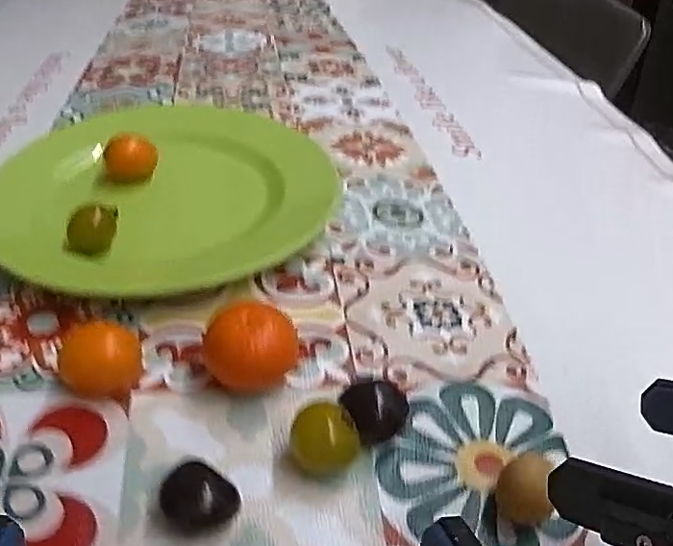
[INFO] the green plate at (230, 252) observed depth: 30.1 cm
[INFO] the point at (367, 105) depth value: 51.2 cm
[INFO] closer to viewer the point at (574, 506) vs the green fruit at (91, 228): the point at (574, 506)
[INFO] camera-to-point at (160, 187) distance: 36.2 cm
[INFO] the point at (92, 146) or the point at (490, 537) farther away: the point at (92, 146)
[INFO] Euclidean the green plate at (230, 252)–the green fruit at (91, 228): 7.5 cm
